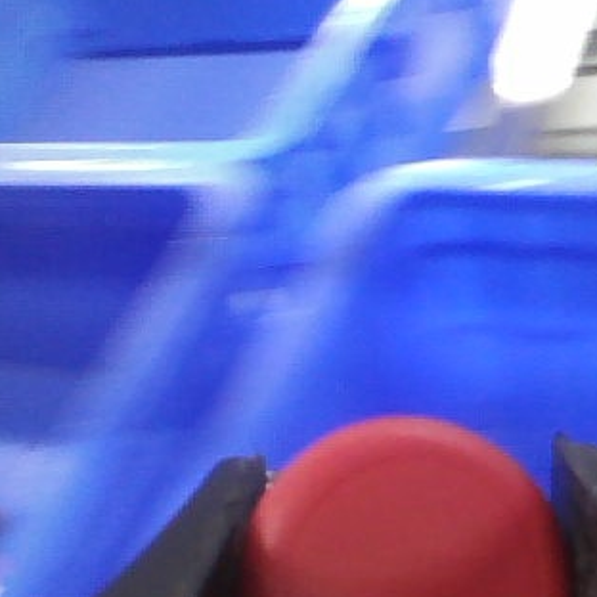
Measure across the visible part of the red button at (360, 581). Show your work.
True size ≈ 3.4 cm
Edge pixels: (243, 581), (569, 581)
Size in the image = 569 − 243 = 326 px
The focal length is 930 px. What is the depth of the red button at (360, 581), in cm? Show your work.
Distance = focal length × true size / size in the image = 930 × 3.4 / 326 = 9.7 cm
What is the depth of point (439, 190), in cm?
33.9
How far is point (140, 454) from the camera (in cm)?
30.9
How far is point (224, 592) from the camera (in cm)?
9.0
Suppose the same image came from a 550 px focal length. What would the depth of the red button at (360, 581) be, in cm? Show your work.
Distance = focal length × true size / size in the image = 550 × 3.4 / 326 = 5.7 cm
